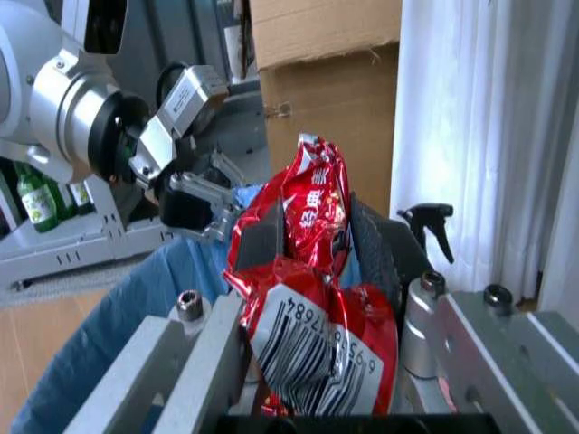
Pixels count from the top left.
The z-distance from the camera to the surface at x=339, y=86 is 26.4 inches.
From where the picture was taken, the surface at x=175, y=104 is about 11.5 inches away.
The range from the camera to the surface at x=545, y=102 is 17.3 inches.
In terms of distance to the camera, between the surface at x=434, y=60 and the surface at x=19, y=278 the larger belongs to the surface at x=19, y=278.
As for the surface at x=522, y=299 and the surface at x=528, y=173, the farther away is the surface at x=522, y=299.
The segment joining the surface at x=19, y=278 and the surface at x=528, y=173 has a length of 51.2 inches.
The surface at x=434, y=60 and the surface at x=545, y=102 are 6.6 inches apart.
